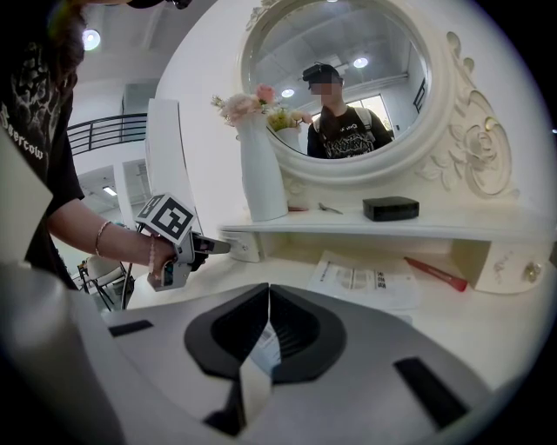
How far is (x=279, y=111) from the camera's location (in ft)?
1.05

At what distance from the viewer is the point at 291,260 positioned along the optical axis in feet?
0.89

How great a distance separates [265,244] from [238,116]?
29.4cm

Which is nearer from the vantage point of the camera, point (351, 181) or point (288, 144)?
point (351, 181)

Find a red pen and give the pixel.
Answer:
(439, 273)

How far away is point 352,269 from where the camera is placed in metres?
0.19

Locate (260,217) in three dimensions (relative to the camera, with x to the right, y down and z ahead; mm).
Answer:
(-30, -9, 275)

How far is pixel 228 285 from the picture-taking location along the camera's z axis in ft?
0.74

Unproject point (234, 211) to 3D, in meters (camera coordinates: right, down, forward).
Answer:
(-0.168, -0.042, 0.533)

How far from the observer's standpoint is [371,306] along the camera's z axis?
0.12 m

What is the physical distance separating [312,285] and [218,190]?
0.62m

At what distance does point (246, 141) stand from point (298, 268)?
0.918ft

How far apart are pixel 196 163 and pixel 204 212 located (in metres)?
0.32

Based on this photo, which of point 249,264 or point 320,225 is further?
point 249,264

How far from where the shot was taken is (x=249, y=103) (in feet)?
0.71

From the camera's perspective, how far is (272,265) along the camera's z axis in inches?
10.51

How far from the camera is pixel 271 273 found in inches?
9.46

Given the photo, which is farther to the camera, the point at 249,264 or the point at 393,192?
the point at 249,264
